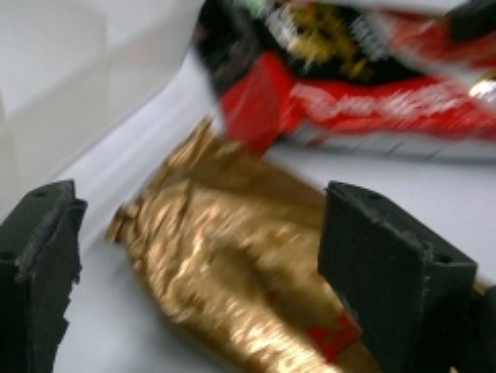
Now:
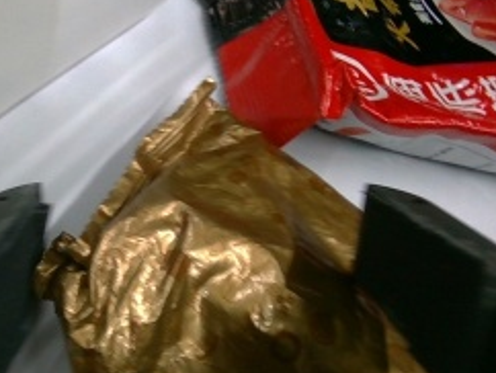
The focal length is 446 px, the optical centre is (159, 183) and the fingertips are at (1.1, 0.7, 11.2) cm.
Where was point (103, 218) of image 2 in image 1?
[145, 194]
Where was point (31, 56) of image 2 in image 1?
[96, 117]
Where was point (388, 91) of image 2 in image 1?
[342, 108]
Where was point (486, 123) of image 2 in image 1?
[422, 121]
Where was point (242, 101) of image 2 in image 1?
[236, 128]
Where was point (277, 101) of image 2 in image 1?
[257, 126]
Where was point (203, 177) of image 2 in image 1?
[205, 171]
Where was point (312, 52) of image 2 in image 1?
[275, 89]
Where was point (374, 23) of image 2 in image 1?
[334, 62]
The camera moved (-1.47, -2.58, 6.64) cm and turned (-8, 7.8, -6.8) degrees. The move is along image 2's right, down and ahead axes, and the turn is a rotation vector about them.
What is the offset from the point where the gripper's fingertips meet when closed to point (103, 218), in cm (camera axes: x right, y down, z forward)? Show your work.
In image 1: (145, 194)
Lens distortion: small
With the camera's turn undone = (145, 194) rotated by (8, -7.8, 6.8) degrees = (86, 126)
Shift in y = 126 - 218 = -92 px
Pixels from centre = 126 - 183 = -57 px
Depth = (focal length * move down - pixels from centre * move ahead) / shift = (446 * (-2.58) - (-57) * 6.64) / (-92) = (-1150.68 - (-378.48)) / (-92) = -772.2 / (-92) = 8.4 cm
Right of the camera = (x - centre x) * depth / focal length = (103 - 159) * 8.4 / 446 = -1.1 cm
Down from the camera = (y - centre y) * depth / focal length = (218 - 183) * 8.4 / 446 = 0.7 cm
Offset = (right, down, depth) - fingertips = (-1.1, 0.7, 8.4) - (1.1, 0.7, 11.2) = (-2.2, 0.0, -2.8) cm
Between the fingers? maybe
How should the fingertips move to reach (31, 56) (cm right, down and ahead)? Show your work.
In image 1: (96, 117)
Lens distortion: small, but the parallax is too slight for a reliable depth
Depth by eye: about 10.8 cm
Right of the camera = (x - centre x) * depth / focal length = (31 - 159) * 10.8 / 446 = -3.1 cm
Down from the camera = (y - centre y) * depth / focal length = (56 - 183) * 10.8 / 446 = -3.1 cm
Offset = (right, down, depth) - fingertips = (-3.1, -3.1, 10.8) - (1.1, 0.7, 11.2) = (-4.2, -3.8, -0.4) cm
Between the fingers? no
